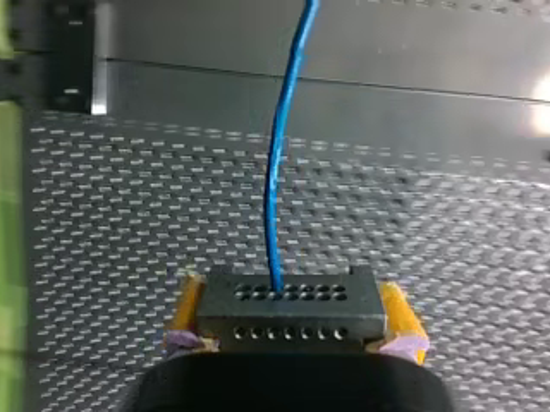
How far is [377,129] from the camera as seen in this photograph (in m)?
0.462

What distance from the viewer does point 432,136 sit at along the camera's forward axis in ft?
1.495

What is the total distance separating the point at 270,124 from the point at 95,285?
0.253 meters

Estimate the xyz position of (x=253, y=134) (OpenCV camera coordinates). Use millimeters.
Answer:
(-20, -66, 480)

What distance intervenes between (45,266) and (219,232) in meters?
0.193

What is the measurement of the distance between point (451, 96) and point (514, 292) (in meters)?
0.194

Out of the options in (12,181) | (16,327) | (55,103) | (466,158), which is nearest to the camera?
(466,158)

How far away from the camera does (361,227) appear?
0.487 m

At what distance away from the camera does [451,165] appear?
46.0 centimetres

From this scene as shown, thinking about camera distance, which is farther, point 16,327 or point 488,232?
point 16,327

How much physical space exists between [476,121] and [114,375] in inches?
17.88

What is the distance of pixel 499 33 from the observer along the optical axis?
16.82 inches

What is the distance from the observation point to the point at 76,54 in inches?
18.93

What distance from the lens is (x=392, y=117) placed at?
1.499ft

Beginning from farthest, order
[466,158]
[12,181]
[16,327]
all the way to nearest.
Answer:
[16,327] → [12,181] → [466,158]

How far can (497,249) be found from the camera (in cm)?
47.3

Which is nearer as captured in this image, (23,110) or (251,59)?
(251,59)

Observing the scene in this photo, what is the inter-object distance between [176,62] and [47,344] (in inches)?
13.34

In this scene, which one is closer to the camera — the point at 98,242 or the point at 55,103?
the point at 55,103

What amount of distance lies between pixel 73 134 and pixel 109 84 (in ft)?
0.204

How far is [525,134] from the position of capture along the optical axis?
44.4 cm

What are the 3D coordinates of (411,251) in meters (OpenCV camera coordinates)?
(0.129, 0.043, 0.486)

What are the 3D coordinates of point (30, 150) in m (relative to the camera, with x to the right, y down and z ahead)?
(-0.240, -0.055, 0.516)
